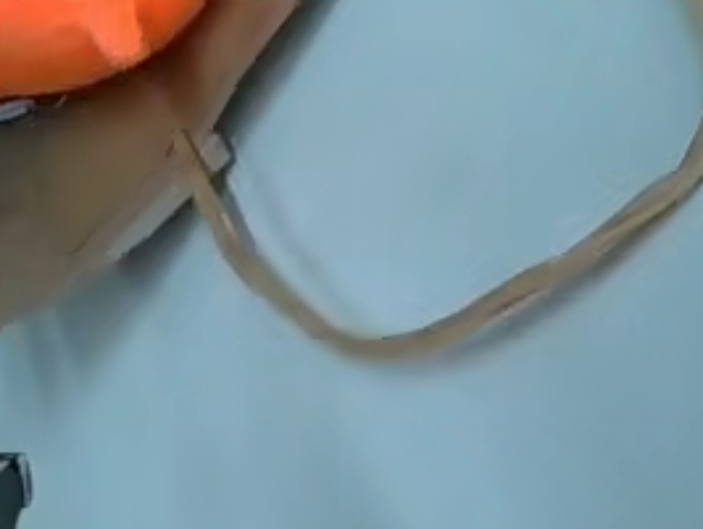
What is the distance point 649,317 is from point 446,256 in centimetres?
4.3

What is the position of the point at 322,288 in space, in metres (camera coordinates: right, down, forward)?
(-0.006, 0.005, 0.200)

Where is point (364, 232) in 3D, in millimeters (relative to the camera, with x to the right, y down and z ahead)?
(2, -6, 196)

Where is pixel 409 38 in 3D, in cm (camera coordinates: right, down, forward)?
(1.1, -4.3, 20.3)

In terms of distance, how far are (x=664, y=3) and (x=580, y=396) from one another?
0.059 m

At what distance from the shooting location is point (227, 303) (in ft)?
0.735

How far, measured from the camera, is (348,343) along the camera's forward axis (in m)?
0.185

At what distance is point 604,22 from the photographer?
166 millimetres

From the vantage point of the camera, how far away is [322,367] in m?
0.194

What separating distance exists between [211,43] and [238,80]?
1.3 cm

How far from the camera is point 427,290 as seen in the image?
179 mm

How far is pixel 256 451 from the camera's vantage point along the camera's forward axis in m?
0.202

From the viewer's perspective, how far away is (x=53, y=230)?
0.761 ft

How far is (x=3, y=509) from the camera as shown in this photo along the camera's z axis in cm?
9.4

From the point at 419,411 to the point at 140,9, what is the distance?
0.099 metres

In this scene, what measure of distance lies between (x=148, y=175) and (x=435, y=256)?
0.074 m

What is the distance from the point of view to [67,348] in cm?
27.7
